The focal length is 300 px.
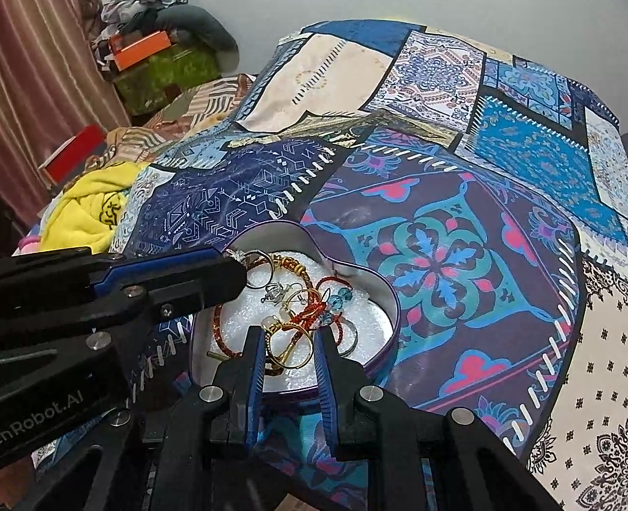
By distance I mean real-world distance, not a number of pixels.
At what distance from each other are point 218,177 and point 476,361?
23.0 centimetres

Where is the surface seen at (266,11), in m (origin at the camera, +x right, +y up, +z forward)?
(-0.195, 1.213, 1.116)

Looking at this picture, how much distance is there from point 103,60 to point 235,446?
1893mm

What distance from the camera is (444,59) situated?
1.502ft

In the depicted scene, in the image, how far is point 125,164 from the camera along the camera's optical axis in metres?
0.427

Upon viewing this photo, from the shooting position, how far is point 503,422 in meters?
0.120

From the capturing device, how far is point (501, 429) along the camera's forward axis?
11.8 cm

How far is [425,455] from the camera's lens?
0.063 metres

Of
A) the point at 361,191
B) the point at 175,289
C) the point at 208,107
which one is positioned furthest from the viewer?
the point at 208,107

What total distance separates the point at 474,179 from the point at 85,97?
1878mm

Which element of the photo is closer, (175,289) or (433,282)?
(175,289)

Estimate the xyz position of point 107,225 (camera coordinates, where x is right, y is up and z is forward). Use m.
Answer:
(-0.309, 0.048, 0.376)

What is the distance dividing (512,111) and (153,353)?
580 mm

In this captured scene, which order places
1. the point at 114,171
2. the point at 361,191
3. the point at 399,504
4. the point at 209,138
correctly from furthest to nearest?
the point at 114,171 → the point at 209,138 → the point at 361,191 → the point at 399,504

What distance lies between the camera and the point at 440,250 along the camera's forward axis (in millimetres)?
169

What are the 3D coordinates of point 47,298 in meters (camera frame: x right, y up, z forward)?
(-0.106, -0.017, 0.084)

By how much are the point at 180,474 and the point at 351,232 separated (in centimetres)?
16.3

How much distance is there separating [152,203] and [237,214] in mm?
146

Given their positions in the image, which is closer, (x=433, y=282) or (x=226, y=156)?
(x=433, y=282)

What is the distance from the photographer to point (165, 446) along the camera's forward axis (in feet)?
0.170

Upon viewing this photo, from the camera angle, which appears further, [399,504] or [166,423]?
[166,423]

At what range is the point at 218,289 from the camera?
0.379ft

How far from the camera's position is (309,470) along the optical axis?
115mm
